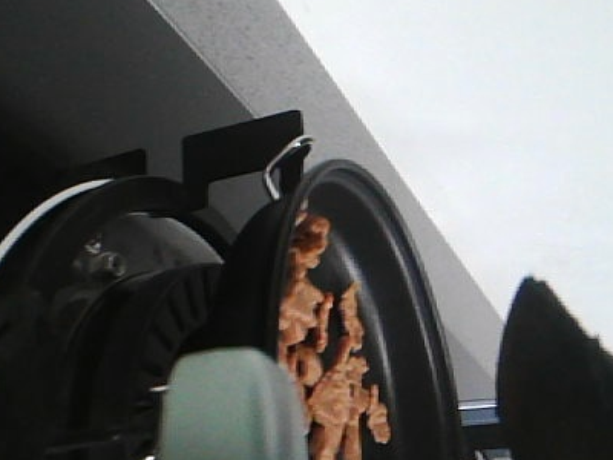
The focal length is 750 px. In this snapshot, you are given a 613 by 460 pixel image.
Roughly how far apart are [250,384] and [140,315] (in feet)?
0.451

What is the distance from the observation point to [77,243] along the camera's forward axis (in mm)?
227

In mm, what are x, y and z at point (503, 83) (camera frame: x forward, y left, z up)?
(507, -134, 99)

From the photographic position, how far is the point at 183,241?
0.920ft

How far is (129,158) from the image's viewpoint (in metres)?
0.285

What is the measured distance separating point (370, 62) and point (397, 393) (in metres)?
0.260

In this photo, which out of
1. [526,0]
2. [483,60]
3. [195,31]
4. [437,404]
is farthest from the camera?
[483,60]

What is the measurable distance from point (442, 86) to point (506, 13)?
79 mm

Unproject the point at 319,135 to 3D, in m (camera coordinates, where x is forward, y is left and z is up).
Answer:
(0.470, -0.008, 0.059)

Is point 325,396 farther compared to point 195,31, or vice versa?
point 195,31

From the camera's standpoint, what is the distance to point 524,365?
108 mm

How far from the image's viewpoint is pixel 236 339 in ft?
0.551

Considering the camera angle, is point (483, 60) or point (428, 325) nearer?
point (428, 325)

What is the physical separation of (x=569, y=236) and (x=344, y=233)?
1.646 feet

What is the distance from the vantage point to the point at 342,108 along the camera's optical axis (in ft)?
1.704

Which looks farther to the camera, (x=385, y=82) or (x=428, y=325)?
(x=385, y=82)

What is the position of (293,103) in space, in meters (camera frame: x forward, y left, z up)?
(0.441, 0.008, 0.075)

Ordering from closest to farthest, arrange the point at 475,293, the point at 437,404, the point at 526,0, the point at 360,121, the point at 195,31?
1. the point at 437,404
2. the point at 195,31
3. the point at 526,0
4. the point at 360,121
5. the point at 475,293

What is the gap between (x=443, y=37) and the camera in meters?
0.467

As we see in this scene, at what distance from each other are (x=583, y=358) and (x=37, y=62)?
0.210 m

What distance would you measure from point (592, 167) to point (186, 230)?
0.423m

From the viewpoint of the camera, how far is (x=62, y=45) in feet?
0.857

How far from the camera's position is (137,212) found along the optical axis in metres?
0.259
